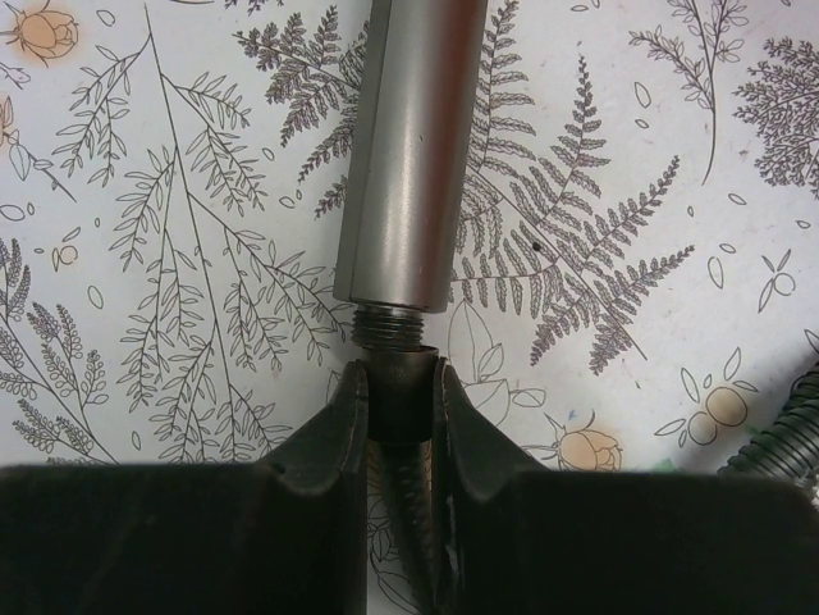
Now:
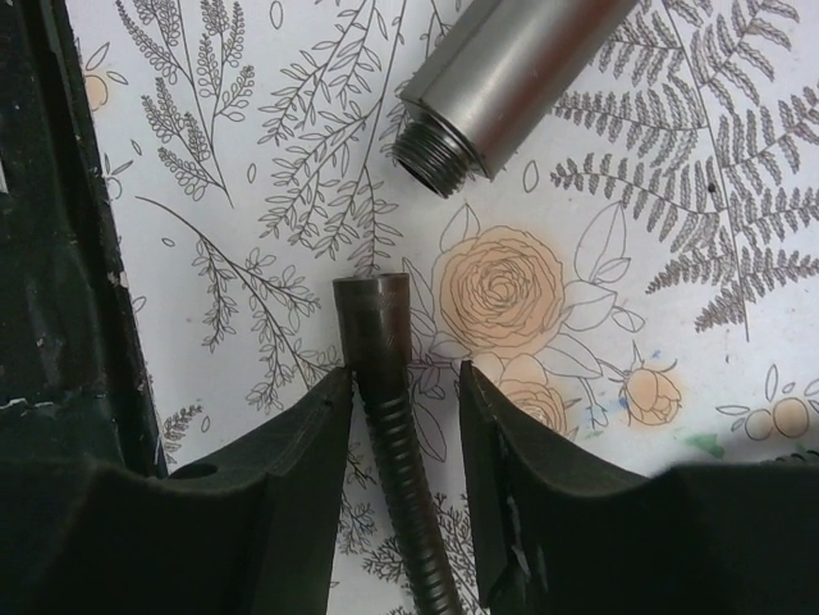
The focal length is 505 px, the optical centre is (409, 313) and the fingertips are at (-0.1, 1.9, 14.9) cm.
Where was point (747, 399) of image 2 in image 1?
[678, 410]
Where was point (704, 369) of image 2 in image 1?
[623, 405]
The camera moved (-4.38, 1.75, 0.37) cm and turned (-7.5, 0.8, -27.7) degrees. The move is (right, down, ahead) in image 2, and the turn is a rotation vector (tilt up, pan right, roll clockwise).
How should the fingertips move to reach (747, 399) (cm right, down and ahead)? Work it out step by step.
In image 1: (678, 410)
Lens distortion: small
Without the rotation = (678, 410) rotated by (7.5, -0.8, 27.7) degrees = (604, 452)
Disparity in x = 604 - 747 = -143 px
Pixels from centre = 604 - 409 = 195 px
Depth = (focal length · move right - pixels from centre · move ahead) / disparity = (505 · (-4.38) - 195 · 0.37) / (-143) = (-2211.9 - 72.15) / (-143) = -2284.05 / (-143) = 16.0 cm
Right of the camera ≈ 10.9 cm
Down from the camera ≈ 2.7 cm
From the fingertips = (right, down, depth) - fingertips = (10.9, 2.7, 16.0) - (-0.1, 1.9, 14.9) = (11.0, 0.8, 1.1) cm
Between the fingers? no
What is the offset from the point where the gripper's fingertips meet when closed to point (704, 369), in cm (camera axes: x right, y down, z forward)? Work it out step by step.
In image 1: (623, 405)
Lens distortion: small
Without the rotation = (623, 405) rotated by (7.5, -0.8, 27.7) degrees = (560, 424)
Disparity in x = 560 - 704 = -144 px
Pixels from centre = 560 - 409 = 151 px
Depth = (focal length · move right - pixels from centre · move ahead) / disparity = (505 · (-4.38) - 151 · 0.37) / (-144) = (-2211.9 - 55.87) / (-144) = -2267.77 / (-144) = 15.7 cm
Right of the camera = (x - centre x) · depth / focal length = (704 - 409) · 15.7 / 505 = 9.2 cm
Down from the camera = (y - centre y) · depth / focal length = (369 - 313) · 15.7 / 505 = 1.7 cm
From the fingertips = (right, down, depth) - fingertips = (9.2, 1.7, 15.7) - (-0.1, 1.9, 14.9) = (9.3, -0.2, 0.8) cm
Between the fingers? no
